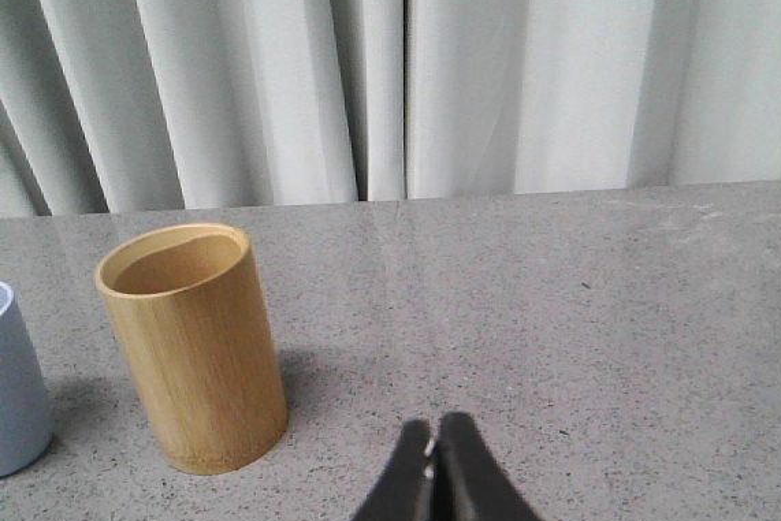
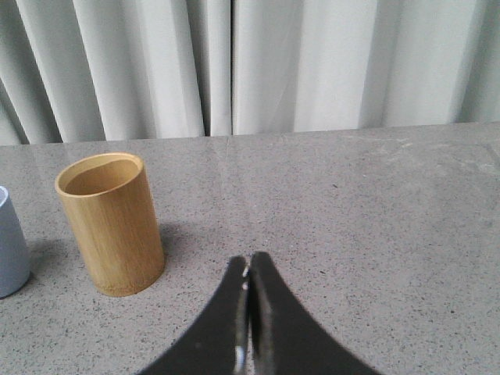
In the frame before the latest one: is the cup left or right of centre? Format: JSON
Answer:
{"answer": "left"}
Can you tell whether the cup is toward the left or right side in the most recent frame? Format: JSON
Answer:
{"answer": "left"}
